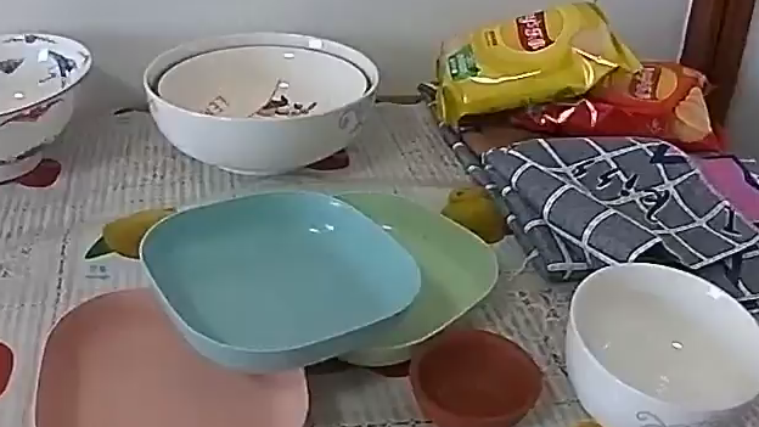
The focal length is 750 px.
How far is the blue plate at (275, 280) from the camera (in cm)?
43.2
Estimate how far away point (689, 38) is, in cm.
80.2
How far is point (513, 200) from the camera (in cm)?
54.0
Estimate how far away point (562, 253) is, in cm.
49.6
